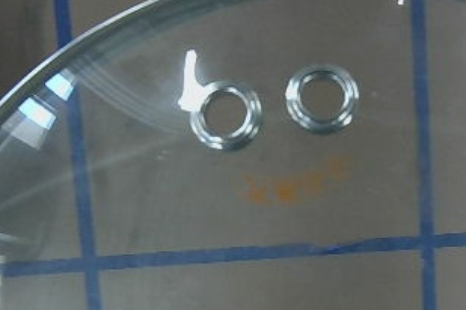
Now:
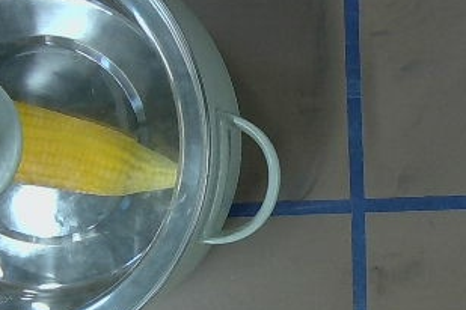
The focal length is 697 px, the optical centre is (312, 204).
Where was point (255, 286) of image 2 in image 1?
out of view
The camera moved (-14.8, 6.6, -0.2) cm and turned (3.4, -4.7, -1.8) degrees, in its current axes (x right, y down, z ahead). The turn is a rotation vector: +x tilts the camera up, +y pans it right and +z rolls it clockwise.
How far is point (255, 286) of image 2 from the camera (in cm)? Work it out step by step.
In image 1: out of view, so can't triangulate
Depth by eye: about 50.0 cm
